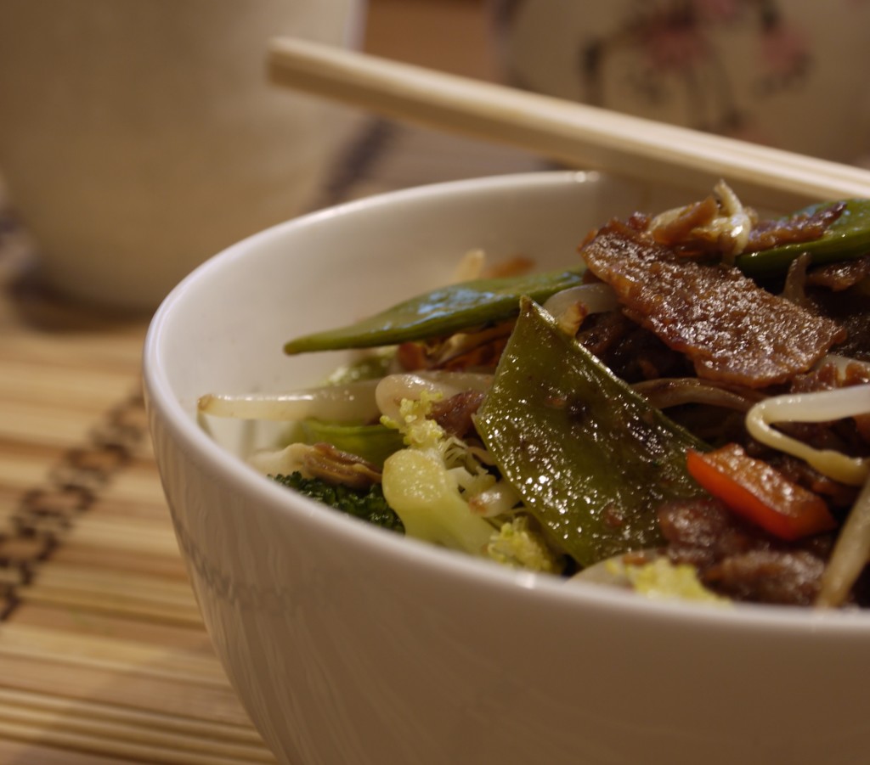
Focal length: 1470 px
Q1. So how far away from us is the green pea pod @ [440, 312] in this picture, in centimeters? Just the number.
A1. 24.9

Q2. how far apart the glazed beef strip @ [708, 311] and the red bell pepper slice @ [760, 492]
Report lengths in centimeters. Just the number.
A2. 3.7

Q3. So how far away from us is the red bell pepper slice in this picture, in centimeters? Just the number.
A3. 19.6

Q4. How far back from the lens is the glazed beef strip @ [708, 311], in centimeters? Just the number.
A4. 22.2

